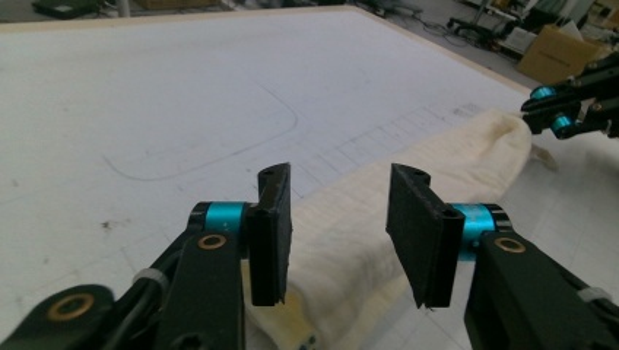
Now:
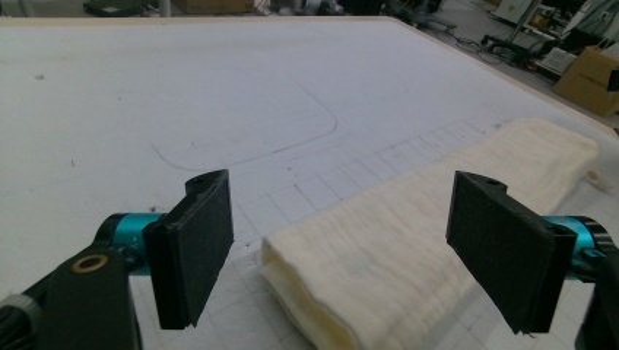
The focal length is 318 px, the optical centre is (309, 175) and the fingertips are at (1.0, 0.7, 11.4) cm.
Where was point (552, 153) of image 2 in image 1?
[502, 138]
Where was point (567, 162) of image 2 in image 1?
[514, 146]
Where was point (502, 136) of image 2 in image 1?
[459, 122]
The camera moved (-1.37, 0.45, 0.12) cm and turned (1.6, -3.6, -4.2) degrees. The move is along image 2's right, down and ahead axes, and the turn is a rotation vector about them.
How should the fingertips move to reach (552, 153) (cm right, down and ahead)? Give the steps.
Same point in image 1: (502, 138)
Lens distortion: small, but the shift is too small to rely on once the turn is undone
Depth ≈ 24.9 cm
Right of the camera ≈ 19.2 cm
Down from the camera ≈ -1.7 cm
From the fingertips = (right, down, depth) - fingertips = (19.2, -1.7, 24.9) - (1.0, 0.7, 11.4) = (18.2, -2.4, 13.5) cm
Would the fingertips close on that exact spot? no
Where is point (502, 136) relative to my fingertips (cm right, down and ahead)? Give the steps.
Same point in image 1: (459, 122)
Lens distortion: small, but the shift is too small to rely on once the turn is undone
Depth ≈ 25.5 cm
Right of the camera = (x - centre x) · depth / focal length = (502 - 309) · 25.5 / 318 = 15.5 cm
Down from the camera = (y - centre y) · depth / focal length = (136 - 175) · 25.5 / 318 = -3.1 cm
From the fingertips = (right, down, depth) - fingertips = (15.5, -3.1, 25.5) - (1.0, 0.7, 11.4) = (14.5, -3.8, 14.1) cm
Would the fingertips close on that exact spot? no
